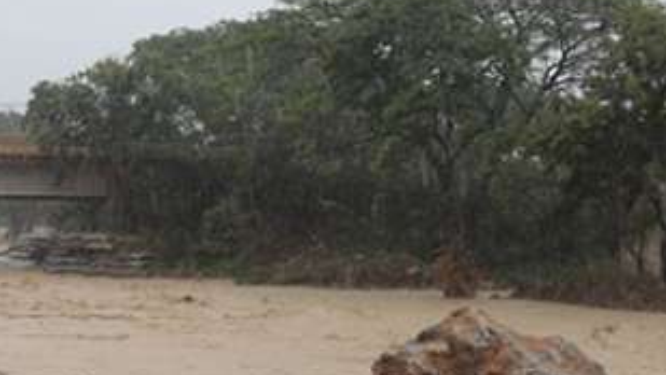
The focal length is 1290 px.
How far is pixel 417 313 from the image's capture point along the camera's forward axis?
21.5m

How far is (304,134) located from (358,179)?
7.45 feet

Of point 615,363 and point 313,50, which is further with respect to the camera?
point 313,50

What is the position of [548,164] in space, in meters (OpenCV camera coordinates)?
(4.38, -0.45, 26.20)

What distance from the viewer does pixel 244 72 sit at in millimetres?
36609

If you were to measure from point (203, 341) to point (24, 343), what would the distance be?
7.57 ft

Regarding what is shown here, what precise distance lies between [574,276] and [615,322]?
4.91 meters

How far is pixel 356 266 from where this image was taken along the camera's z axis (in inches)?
1138

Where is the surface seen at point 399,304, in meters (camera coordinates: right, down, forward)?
(1.23, 2.17, 23.62)

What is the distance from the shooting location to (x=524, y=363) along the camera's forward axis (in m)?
3.71

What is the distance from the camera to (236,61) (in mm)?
37836

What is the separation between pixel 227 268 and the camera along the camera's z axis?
1287 inches

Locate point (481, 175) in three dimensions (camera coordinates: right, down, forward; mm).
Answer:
(3531, -275, 30573)

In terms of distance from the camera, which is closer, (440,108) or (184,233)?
(440,108)

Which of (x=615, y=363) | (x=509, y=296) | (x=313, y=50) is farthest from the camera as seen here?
(x=313, y=50)

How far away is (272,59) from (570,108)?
1197cm

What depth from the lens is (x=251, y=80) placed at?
3555 cm

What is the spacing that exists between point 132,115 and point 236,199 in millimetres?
3592

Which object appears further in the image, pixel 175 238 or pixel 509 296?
pixel 175 238

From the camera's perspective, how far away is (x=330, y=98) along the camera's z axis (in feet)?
98.8

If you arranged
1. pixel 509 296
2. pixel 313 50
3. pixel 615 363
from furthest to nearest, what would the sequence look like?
pixel 313 50 > pixel 509 296 > pixel 615 363

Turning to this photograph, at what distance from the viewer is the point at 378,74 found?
92.9 ft

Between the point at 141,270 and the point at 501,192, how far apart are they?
31.3ft
